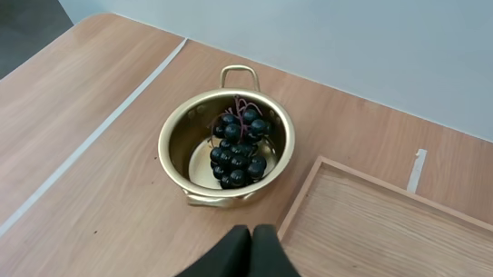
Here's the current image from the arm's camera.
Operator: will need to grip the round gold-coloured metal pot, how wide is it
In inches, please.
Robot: 6.3 in
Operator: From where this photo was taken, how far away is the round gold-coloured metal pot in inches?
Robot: 18.7 in
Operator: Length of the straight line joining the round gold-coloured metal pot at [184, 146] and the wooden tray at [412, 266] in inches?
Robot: 12.7 in
